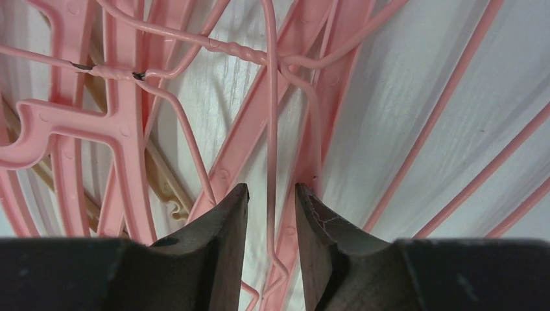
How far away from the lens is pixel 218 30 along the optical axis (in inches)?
5.35

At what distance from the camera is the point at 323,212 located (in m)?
0.100

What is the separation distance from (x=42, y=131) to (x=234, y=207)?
130 millimetres

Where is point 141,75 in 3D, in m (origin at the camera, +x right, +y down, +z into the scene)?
(-0.064, -0.039, 0.135)

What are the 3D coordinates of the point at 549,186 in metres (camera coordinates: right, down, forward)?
(0.132, 0.014, 0.133)

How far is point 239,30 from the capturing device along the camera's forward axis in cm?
13.4

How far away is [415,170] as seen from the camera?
0.146m

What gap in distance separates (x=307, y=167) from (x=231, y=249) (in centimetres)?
7.2

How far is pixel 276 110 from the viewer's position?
0.440 ft

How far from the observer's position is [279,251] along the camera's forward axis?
17.8 centimetres

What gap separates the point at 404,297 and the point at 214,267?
0.042 meters

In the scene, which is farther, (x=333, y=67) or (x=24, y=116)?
(x=24, y=116)

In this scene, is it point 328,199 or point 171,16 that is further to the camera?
point 328,199

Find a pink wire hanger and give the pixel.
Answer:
(271, 129)

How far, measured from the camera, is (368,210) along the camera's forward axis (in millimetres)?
162

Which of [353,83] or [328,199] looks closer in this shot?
[353,83]

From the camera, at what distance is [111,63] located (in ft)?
0.440

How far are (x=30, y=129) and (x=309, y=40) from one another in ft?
0.525
